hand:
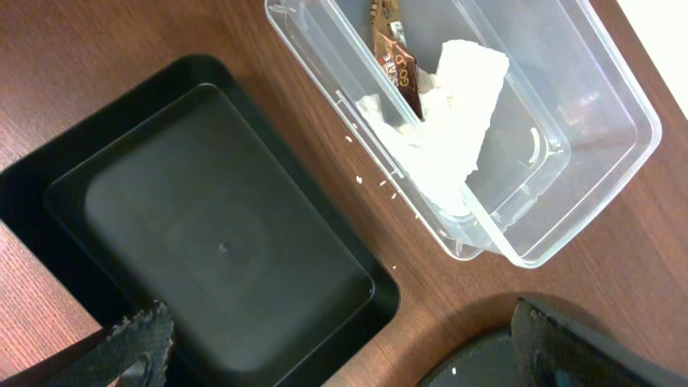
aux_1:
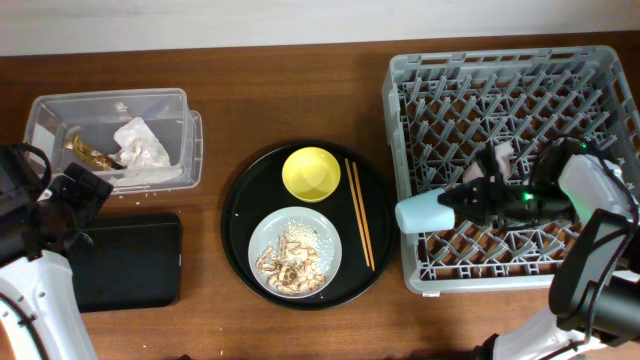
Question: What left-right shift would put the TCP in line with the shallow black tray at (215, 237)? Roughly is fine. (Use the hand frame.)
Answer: Left: 4 inches.

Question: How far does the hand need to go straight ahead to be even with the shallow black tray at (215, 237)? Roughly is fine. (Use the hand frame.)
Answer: Approximately 7 inches.

